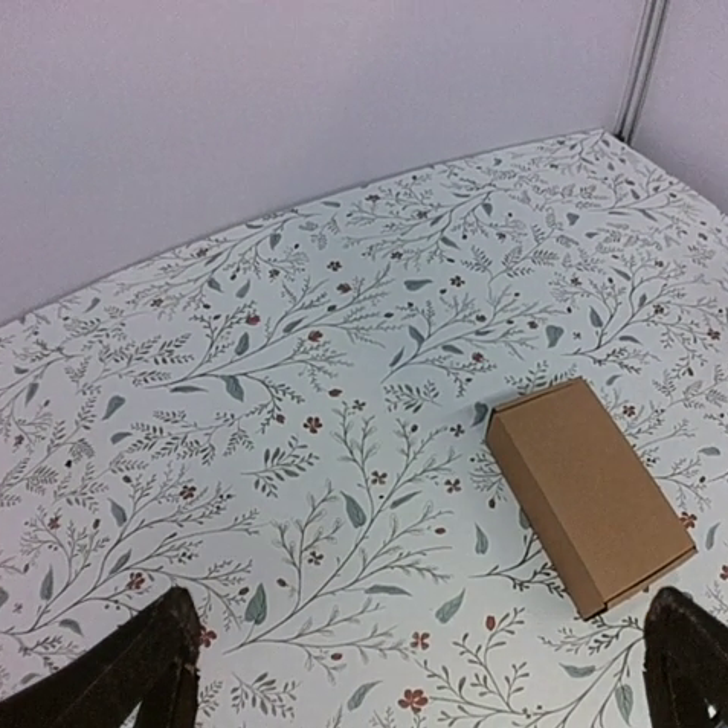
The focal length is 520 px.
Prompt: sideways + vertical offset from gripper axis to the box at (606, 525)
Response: right by 5 inches, then down by 7 inches

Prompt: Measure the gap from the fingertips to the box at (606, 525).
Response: 12 inches

